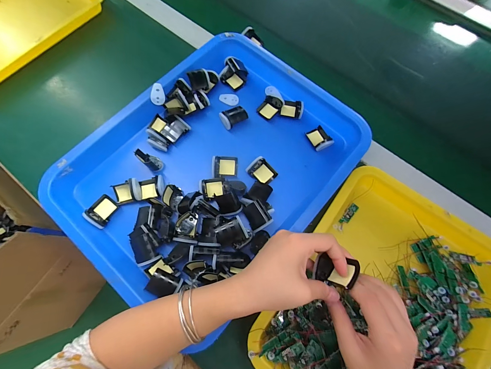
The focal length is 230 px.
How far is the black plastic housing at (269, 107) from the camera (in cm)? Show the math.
Edges: (277, 97), (263, 117)
Actual size ≈ 4.5 cm
Size in pixels = sqrt((277 - 263)^2 + (117 - 97)^2) = 24 px
Distance from the camera = focal length * actual size / size in pixels = 230 * 4.5 / 24 = 43.1 cm
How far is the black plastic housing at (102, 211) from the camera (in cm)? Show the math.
Edges: (111, 198), (90, 223)
Actual size ≈ 5.0 cm
Size in pixels = sqrt((111 - 90)^2 + (223 - 198)^2) = 33 px
Distance from the camera = focal length * actual size / size in pixels = 230 * 5.0 / 33 = 34.8 cm
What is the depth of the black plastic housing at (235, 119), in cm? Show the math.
Edges: (222, 123), (244, 109)
Actual size ≈ 4.6 cm
Size in pixels = sqrt((244 - 222)^2 + (123 - 109)^2) = 26 px
Distance from the camera = focal length * actual size / size in pixels = 230 * 4.6 / 26 = 40.7 cm
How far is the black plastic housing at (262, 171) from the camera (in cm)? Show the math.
Edges: (252, 161), (270, 182)
Actual size ≈ 4.5 cm
Size in pixels = sqrt((270 - 252)^2 + (182 - 161)^2) = 28 px
Distance from the camera = focal length * actual size / size in pixels = 230 * 4.5 / 28 = 37.0 cm
